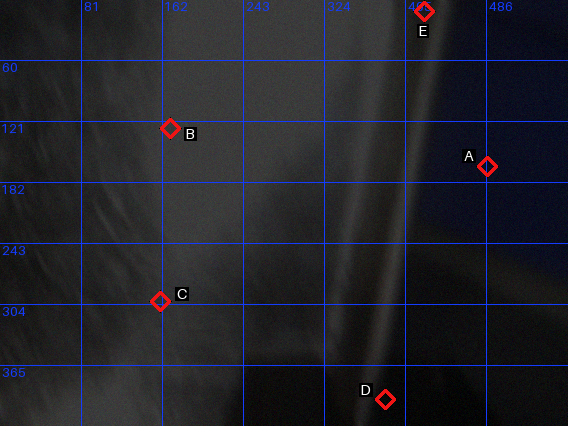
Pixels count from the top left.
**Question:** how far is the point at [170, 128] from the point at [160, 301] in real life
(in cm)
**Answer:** 3.5

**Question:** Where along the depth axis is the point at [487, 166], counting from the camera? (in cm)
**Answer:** 34.7

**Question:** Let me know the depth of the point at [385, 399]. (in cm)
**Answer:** 10.0

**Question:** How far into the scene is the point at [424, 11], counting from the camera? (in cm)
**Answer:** 14.1

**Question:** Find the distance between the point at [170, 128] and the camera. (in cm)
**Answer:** 15.4

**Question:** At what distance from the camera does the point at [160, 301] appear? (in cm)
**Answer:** 15.0

